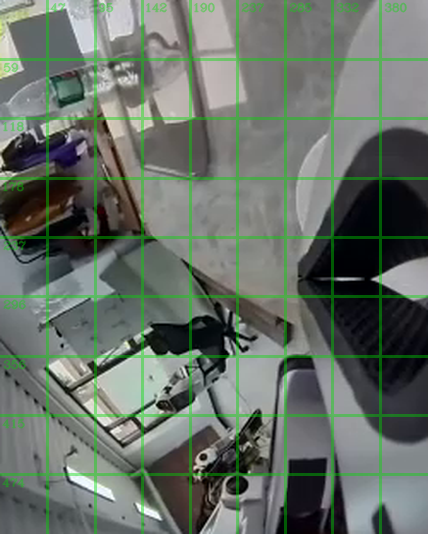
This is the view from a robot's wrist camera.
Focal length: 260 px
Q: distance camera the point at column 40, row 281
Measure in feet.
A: 8.5 ft
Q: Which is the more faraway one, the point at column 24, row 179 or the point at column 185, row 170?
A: The point at column 24, row 179
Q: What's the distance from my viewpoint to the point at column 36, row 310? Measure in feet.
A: 8.3 ft
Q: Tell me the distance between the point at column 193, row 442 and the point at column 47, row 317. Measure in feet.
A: 15.6 ft
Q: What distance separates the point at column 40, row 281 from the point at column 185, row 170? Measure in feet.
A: 9.7 ft
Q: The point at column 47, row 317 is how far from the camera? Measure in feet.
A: 8.6 ft
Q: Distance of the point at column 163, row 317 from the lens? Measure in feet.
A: 11.2 ft
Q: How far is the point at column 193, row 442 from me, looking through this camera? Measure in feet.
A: 17.6 ft
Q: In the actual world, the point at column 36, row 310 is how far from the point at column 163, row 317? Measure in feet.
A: 5.4 ft
